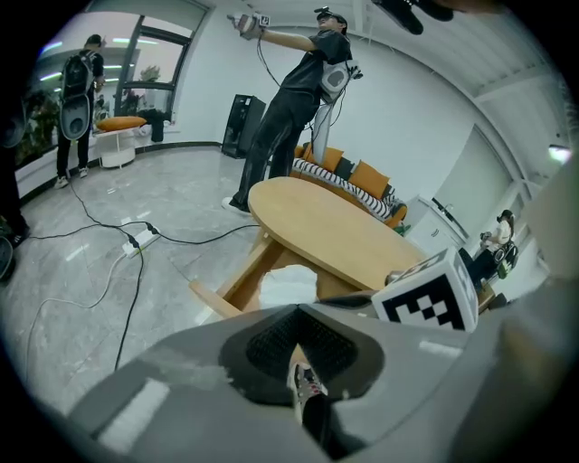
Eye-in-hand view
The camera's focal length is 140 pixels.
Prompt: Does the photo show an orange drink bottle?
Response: No

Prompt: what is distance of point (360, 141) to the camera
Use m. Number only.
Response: 1.599

